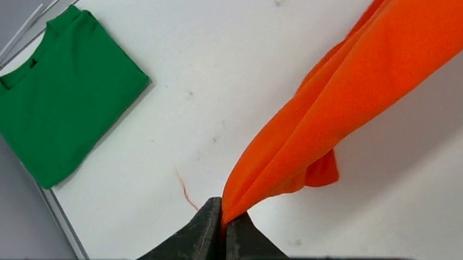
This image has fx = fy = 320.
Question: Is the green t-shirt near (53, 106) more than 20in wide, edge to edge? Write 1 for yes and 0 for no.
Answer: 0

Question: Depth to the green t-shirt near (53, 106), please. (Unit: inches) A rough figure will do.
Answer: Approx. 21in.

